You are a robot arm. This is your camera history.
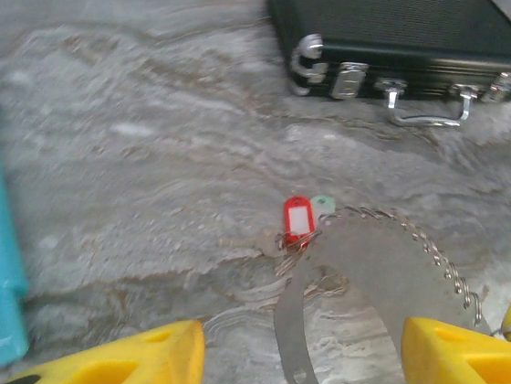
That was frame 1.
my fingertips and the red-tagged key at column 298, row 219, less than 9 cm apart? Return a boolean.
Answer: False
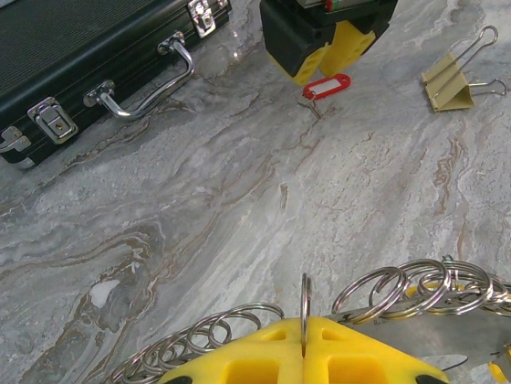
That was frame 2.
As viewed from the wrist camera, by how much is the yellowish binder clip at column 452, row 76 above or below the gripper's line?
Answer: 4.0 cm up.
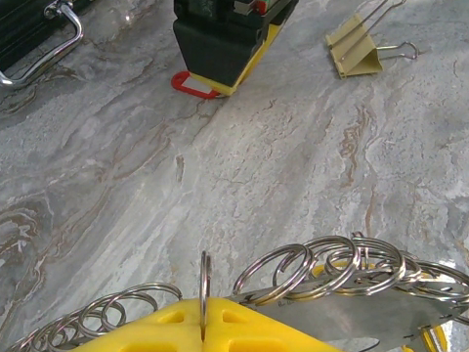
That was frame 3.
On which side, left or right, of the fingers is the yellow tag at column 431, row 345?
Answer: Right.
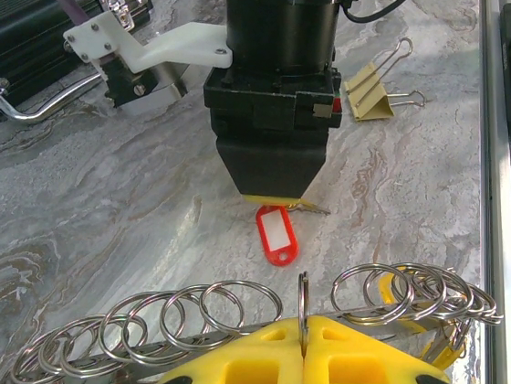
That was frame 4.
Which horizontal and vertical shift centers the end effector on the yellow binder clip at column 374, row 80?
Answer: 6.1 cm to the right; 3.6 cm up.
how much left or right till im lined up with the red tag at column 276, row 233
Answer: 1.6 cm to the left.
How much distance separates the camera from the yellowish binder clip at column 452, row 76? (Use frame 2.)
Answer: Approx. 30.0 cm.
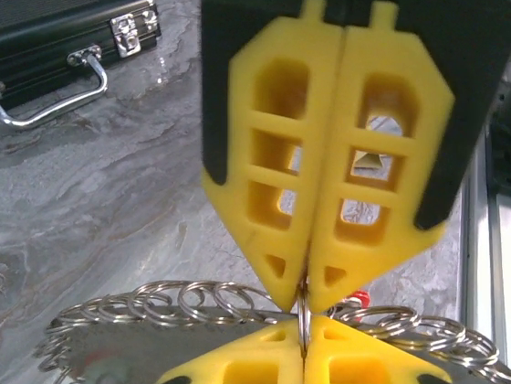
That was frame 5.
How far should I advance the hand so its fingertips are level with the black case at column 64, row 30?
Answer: Approx. 29.8 cm.
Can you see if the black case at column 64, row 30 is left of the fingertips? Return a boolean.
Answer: True
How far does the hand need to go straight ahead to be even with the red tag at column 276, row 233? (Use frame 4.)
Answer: Approx. 14.1 cm.
